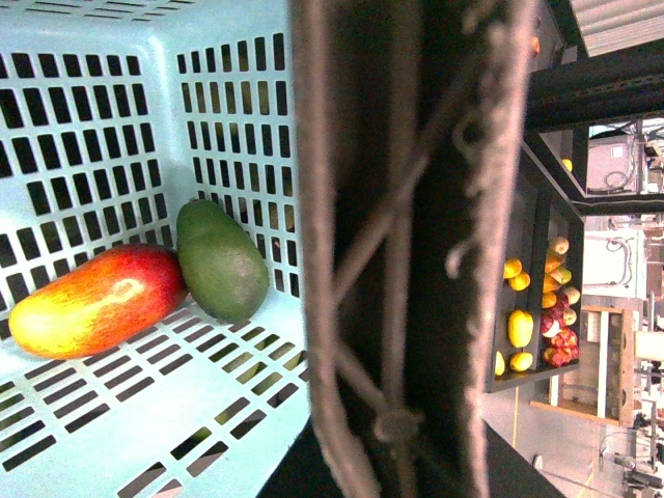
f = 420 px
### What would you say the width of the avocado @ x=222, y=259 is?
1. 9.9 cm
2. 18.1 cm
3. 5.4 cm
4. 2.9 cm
3. 5.4 cm

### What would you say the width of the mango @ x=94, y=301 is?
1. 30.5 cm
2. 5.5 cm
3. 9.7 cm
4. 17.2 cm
2. 5.5 cm

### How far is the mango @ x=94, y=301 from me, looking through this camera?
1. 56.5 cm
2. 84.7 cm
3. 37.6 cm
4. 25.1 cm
4. 25.1 cm

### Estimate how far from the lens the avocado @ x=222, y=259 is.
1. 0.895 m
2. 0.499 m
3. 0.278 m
3. 0.278 m

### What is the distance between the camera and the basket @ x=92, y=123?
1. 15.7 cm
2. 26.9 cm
2. 26.9 cm

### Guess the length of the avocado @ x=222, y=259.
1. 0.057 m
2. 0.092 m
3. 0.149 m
2. 0.092 m

